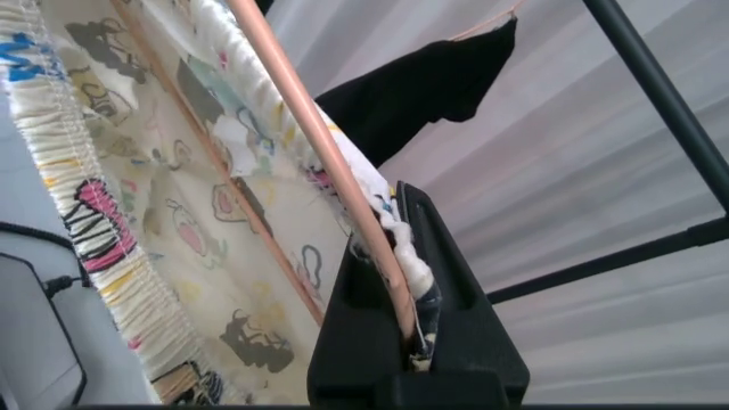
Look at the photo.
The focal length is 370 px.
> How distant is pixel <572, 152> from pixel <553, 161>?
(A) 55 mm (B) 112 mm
(A)
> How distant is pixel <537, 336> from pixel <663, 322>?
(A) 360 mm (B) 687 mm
(A)
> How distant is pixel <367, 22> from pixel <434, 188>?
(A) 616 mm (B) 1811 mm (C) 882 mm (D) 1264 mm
(A)
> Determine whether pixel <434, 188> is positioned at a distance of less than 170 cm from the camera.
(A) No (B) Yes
(B)
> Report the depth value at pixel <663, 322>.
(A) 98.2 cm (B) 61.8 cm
(A)
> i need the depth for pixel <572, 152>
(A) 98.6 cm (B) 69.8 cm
(A)
